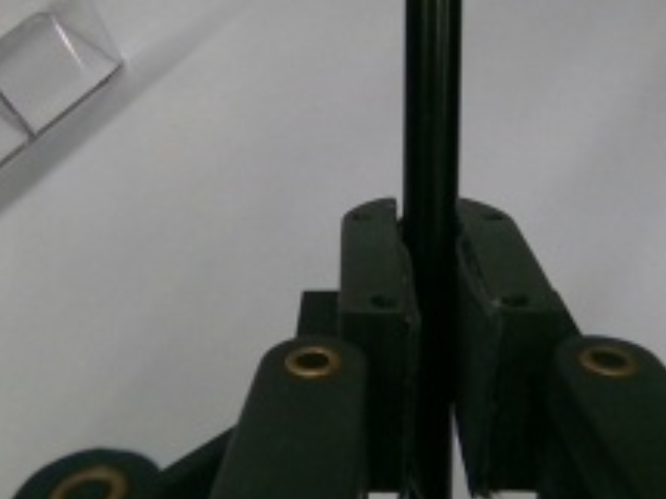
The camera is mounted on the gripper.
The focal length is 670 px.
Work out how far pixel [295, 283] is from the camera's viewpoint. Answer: about 19.2 centimeters
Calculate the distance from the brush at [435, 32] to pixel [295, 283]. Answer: about 12.3 centimeters
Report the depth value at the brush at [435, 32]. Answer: about 7.6 centimeters
